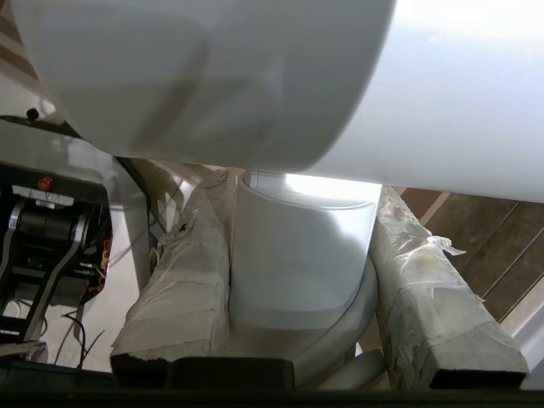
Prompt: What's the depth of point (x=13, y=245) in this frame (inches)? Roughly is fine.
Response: 34 in

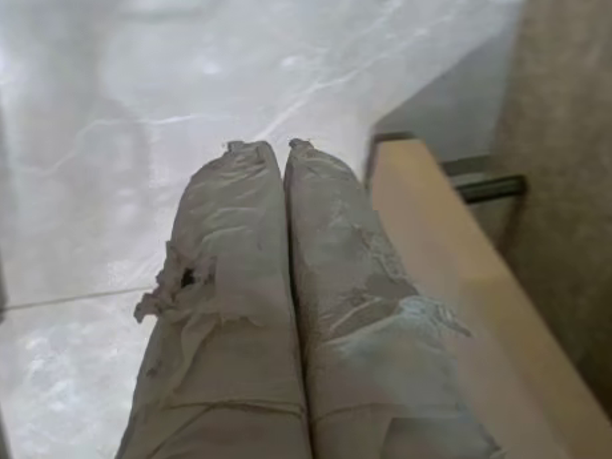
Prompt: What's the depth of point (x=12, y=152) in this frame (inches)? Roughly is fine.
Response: 27 in

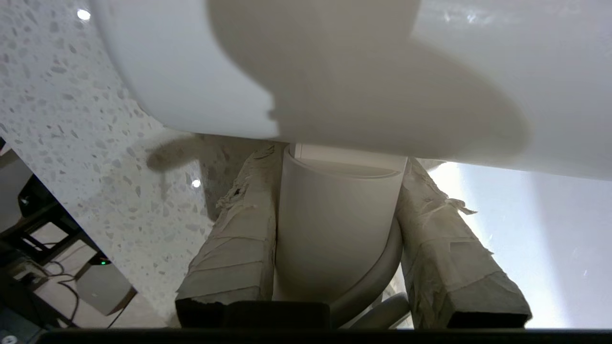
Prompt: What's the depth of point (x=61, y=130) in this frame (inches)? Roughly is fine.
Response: 6 in

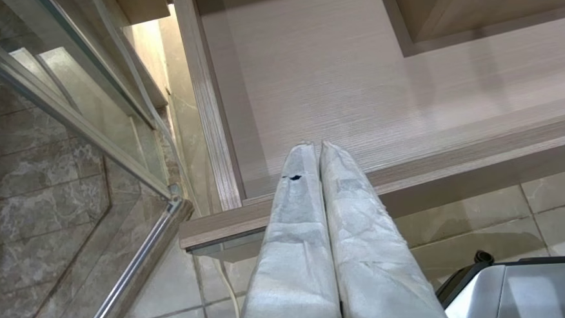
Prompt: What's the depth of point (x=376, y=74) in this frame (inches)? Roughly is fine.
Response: 20 in

